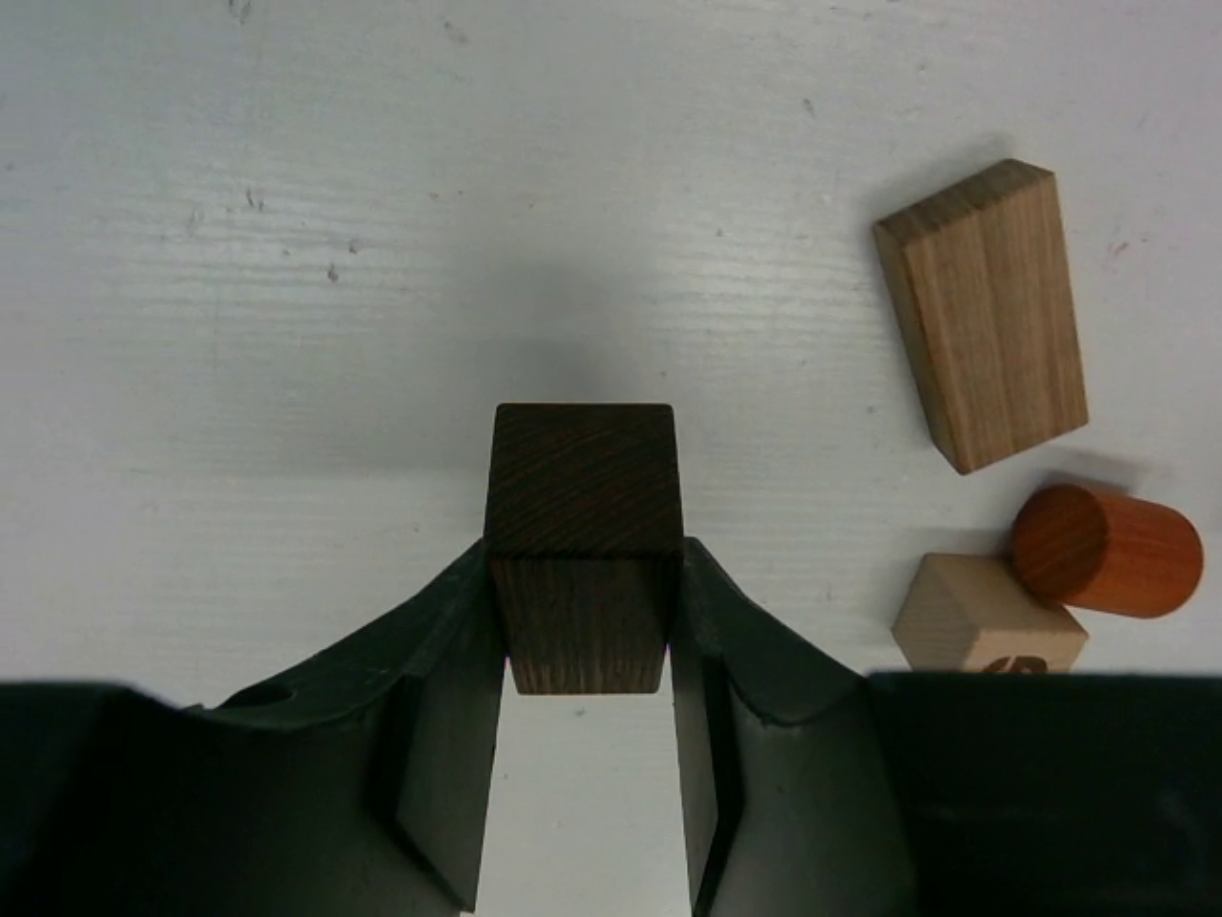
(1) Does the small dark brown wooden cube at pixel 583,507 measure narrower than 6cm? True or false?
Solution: true
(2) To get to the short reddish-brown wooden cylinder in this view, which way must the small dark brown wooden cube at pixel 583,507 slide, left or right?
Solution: right
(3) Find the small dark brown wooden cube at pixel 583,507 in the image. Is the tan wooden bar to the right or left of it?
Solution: right
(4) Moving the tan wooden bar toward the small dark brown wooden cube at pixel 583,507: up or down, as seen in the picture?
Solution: down
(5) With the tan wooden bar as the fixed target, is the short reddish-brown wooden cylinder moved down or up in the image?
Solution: up
